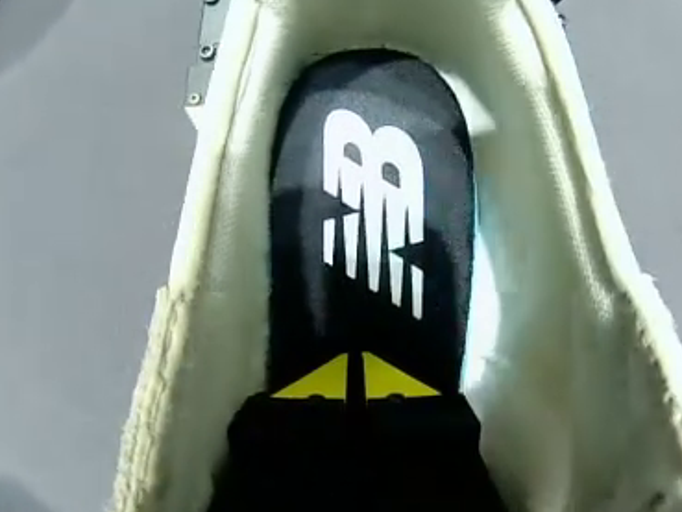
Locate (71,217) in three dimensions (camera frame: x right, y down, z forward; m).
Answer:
(-0.134, -0.015, 0.161)

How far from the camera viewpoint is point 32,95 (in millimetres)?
172

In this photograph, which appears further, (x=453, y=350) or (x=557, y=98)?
(x=453, y=350)

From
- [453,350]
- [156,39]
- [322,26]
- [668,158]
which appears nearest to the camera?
[322,26]

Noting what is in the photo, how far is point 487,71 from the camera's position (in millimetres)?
78

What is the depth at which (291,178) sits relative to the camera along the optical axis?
103mm

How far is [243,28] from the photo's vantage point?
6.2 centimetres

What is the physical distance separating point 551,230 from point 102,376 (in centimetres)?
18.5

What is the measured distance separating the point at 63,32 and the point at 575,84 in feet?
0.903

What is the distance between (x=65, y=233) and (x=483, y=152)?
188 millimetres

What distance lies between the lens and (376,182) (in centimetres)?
10.2

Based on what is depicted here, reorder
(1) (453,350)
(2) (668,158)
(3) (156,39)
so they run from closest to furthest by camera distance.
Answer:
1. (1) (453,350)
2. (2) (668,158)
3. (3) (156,39)

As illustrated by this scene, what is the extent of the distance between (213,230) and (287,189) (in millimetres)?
41

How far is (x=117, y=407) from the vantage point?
0.495 ft

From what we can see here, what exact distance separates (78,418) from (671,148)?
32.0 centimetres

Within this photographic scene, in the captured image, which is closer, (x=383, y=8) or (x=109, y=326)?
(x=383, y=8)

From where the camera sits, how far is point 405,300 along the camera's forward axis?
0.105 m

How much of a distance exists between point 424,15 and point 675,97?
16.5 centimetres

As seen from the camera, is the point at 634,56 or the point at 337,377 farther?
the point at 634,56

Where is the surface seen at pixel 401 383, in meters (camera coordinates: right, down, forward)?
(0.014, 0.030, 0.088)

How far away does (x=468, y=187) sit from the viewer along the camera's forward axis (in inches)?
3.96

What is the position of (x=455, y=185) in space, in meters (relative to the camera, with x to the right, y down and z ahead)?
(0.031, -0.019, 0.100)

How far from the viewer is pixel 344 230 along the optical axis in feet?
0.341
